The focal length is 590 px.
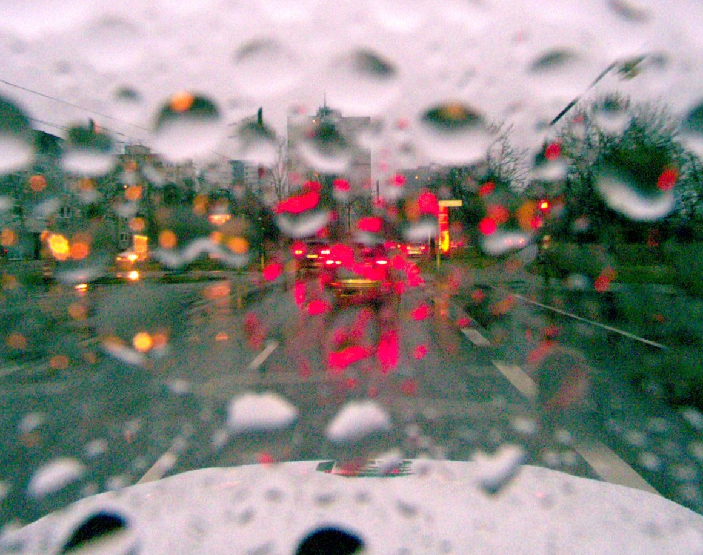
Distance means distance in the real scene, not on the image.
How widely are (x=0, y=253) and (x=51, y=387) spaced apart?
20545mm

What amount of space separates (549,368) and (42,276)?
19.8 metres

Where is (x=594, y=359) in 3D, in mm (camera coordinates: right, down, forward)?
(3007, 994, 7345)

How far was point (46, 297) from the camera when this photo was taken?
21568mm

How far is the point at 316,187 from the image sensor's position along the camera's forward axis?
45.8m

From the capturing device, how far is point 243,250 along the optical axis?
27759 mm

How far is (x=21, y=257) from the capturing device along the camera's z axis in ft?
79.1

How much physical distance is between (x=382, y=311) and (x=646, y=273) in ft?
49.5

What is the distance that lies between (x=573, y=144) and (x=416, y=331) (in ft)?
122

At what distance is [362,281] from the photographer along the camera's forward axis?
1318 centimetres

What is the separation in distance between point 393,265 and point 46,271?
47.6 feet

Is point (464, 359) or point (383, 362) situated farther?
point (464, 359)

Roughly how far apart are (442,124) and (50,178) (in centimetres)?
5956

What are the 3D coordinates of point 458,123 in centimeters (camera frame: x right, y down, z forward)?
(467, -668, 2528)

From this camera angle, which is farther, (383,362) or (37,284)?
(37,284)

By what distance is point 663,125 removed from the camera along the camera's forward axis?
1293 inches

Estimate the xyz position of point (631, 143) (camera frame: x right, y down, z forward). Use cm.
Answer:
(1629, -778, 3363)

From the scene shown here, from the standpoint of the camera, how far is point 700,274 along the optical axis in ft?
73.9

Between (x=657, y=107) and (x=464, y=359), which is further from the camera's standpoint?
(x=657, y=107)

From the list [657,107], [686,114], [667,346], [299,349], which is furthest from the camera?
[657,107]

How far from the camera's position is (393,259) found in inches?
519

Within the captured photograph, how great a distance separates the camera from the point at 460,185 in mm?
25793

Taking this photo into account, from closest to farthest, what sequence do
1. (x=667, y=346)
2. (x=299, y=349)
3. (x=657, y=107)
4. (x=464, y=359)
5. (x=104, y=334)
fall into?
(x=667, y=346) → (x=104, y=334) → (x=299, y=349) → (x=464, y=359) → (x=657, y=107)
